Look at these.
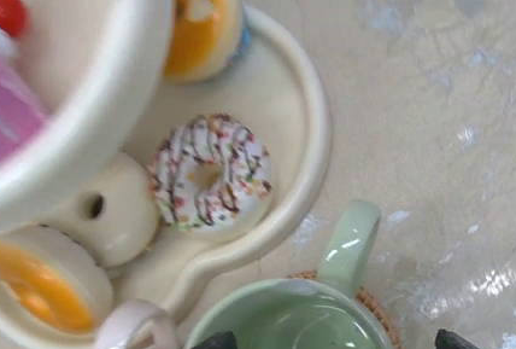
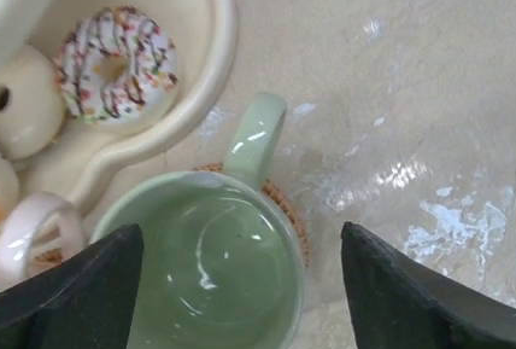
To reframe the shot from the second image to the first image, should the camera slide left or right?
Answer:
Left.
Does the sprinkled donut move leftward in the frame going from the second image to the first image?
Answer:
No.
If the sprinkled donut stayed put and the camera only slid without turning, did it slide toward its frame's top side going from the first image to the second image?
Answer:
No.
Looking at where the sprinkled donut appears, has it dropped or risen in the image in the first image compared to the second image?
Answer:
Dropped.
